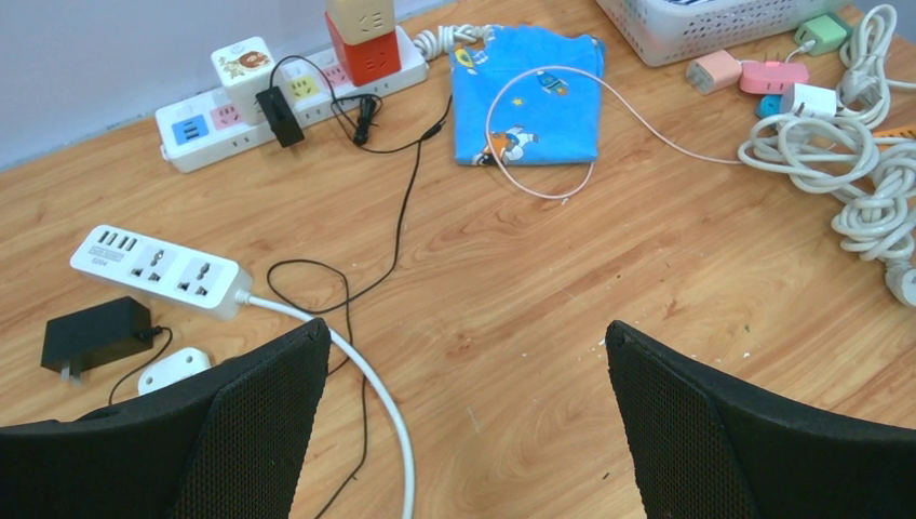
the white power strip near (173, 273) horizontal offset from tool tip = 26.8 cm to the left
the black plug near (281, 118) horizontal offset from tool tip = 18.7 cm to the left
